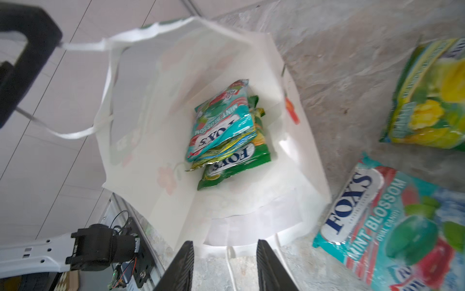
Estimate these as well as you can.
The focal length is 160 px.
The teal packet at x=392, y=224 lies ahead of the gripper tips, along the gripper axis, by 5.8 centimetres.
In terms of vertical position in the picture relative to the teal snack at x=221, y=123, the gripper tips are further down.
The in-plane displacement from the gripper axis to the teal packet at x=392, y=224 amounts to 17.7 centimetres to the right and 4.7 centimetres down.
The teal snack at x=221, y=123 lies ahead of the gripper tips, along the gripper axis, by 20.6 centimetres.
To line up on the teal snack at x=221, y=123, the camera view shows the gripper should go up.
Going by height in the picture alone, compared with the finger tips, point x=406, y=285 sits lower.
